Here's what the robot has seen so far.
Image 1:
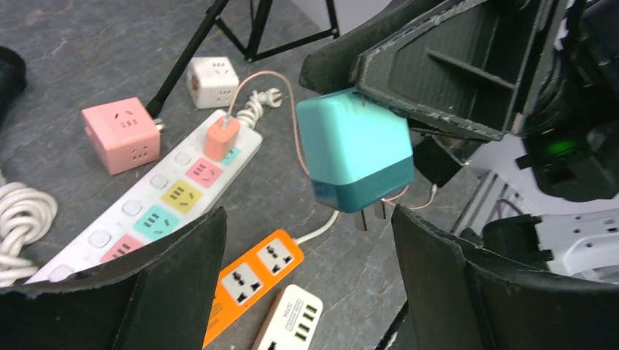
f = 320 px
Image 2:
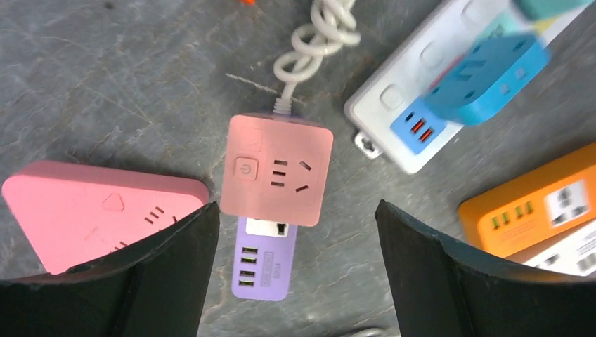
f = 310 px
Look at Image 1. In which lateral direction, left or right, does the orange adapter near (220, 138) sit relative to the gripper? Left.
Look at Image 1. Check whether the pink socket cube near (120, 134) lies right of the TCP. No.
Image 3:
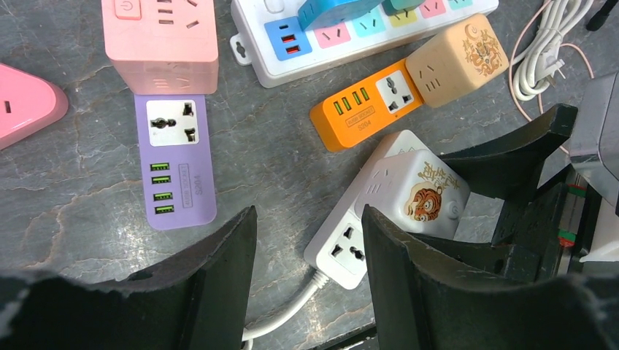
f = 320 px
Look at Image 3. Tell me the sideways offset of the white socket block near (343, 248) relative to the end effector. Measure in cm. 2.8 cm right.
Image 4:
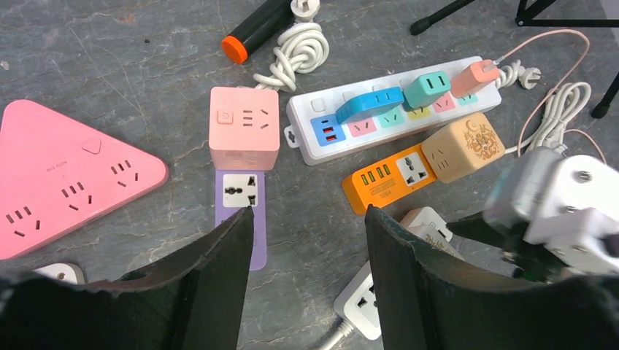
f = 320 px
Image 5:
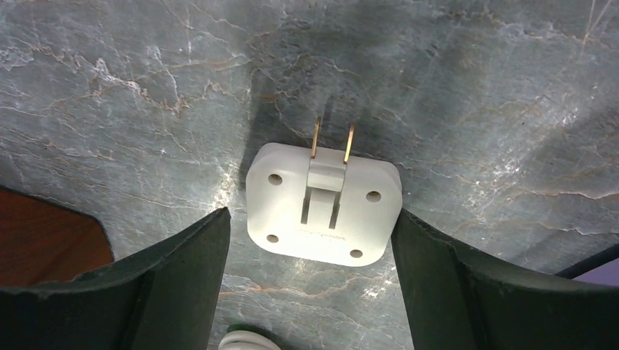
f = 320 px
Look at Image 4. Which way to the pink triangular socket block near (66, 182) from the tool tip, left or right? Left.
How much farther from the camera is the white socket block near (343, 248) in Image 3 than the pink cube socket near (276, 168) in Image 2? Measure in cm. 10.4 cm.
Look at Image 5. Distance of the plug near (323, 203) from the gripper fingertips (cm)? Approx. 1.9 cm.
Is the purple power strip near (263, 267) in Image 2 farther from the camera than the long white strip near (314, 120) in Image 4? No.
